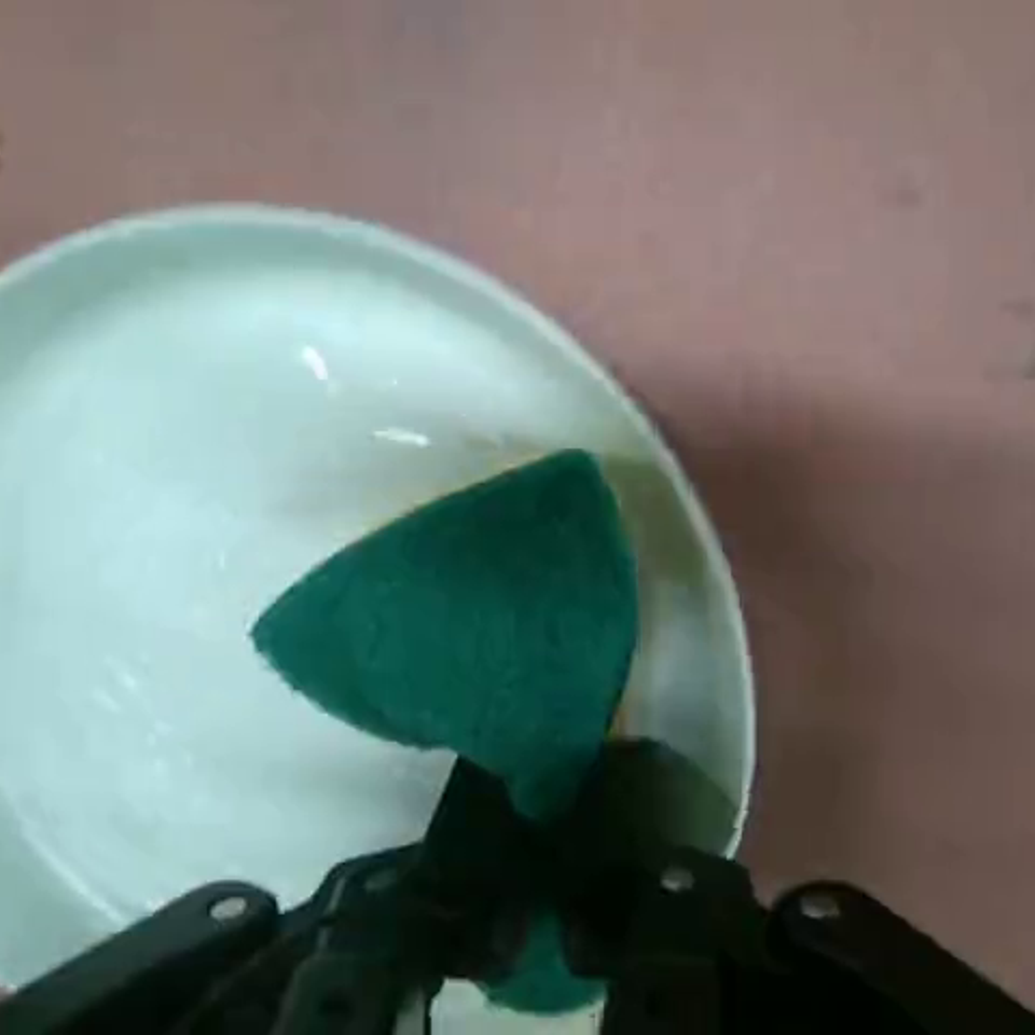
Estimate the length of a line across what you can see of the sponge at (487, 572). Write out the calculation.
Actual span ≈ 5.1 cm
Endpoints: (398, 742), (548, 458)
Span in the image = √((548 - 398)² + (742 - 458)²) = 321 px
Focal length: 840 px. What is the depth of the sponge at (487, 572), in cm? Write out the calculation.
Distance from the camera = focal length × actual span / span in the image = 840 × 5.1 / 321 = 13.3 cm
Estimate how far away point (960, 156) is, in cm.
14.0
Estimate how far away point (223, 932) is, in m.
0.091
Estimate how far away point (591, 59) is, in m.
0.144
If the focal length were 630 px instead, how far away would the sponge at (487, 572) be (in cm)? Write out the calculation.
Distance from the camera = focal length × actual span / span in the image = 630 × 5.1 / 321 = 10.0 cm
